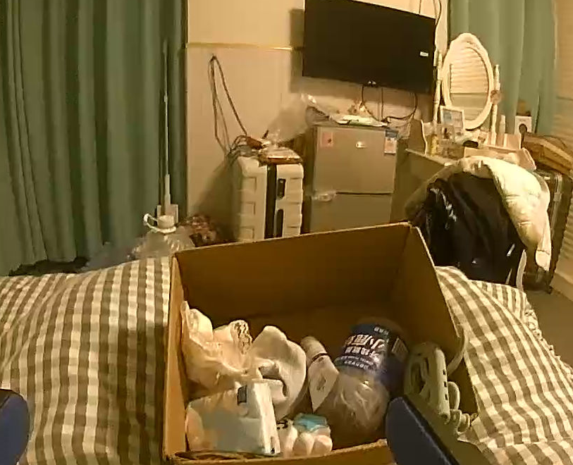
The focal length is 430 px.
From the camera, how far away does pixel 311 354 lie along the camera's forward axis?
13.88 inches

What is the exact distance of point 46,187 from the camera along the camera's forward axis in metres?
1.951

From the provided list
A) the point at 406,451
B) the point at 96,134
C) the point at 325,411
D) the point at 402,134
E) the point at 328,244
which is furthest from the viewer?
the point at 402,134

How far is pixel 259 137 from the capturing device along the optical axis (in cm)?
207.8

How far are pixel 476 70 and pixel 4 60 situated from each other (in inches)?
95.73

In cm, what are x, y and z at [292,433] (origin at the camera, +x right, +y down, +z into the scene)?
(0.9, 15.2, 30.5)

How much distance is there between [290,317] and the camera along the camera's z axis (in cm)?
42.7

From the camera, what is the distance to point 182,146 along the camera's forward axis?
2.048 meters

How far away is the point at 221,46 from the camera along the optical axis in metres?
1.936

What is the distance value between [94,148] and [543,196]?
1940 millimetres

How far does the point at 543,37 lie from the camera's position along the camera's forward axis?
2120 millimetres

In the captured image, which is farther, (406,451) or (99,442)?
(99,442)

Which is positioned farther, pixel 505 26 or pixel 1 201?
pixel 505 26

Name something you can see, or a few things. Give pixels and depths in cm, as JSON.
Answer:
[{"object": "small fridge", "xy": [347, 177], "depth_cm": 186.1}, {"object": "tissue pack", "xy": [244, 420], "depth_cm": 27.3}, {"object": "open cardboard box", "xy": [287, 275], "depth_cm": 39.5}, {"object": "blue label", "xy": [364, 360], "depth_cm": 33.1}, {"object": "TV", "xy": [368, 43], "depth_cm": 199.4}]

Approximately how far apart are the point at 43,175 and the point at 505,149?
8.190 ft

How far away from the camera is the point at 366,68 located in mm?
2042

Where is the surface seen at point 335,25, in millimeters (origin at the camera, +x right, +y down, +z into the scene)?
(273, -1001, 1937)

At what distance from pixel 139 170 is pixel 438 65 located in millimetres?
1656
